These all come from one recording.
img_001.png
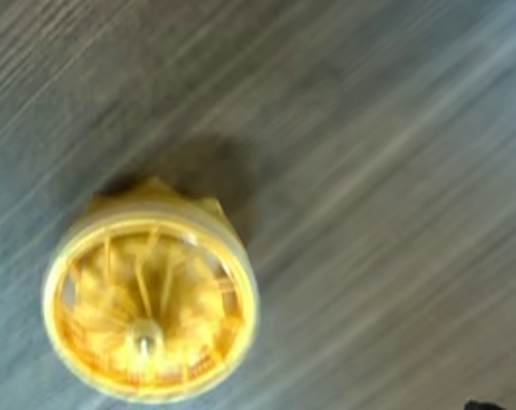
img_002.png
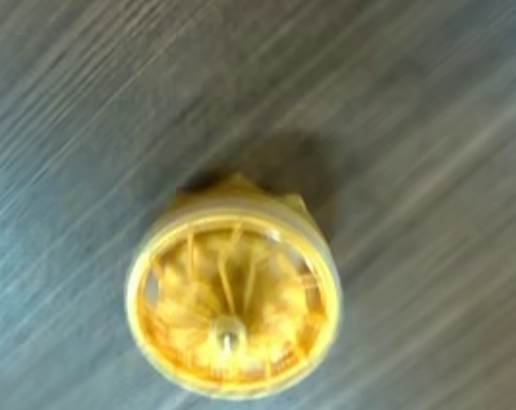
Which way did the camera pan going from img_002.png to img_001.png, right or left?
right

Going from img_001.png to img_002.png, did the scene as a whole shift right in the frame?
yes

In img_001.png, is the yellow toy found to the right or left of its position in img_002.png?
left

